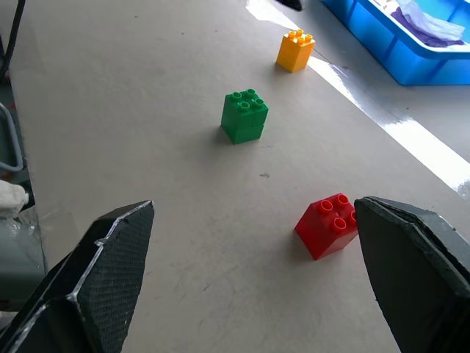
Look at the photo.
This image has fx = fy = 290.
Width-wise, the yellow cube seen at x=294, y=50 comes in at 0.04 m.
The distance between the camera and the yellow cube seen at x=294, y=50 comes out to 0.34 m.
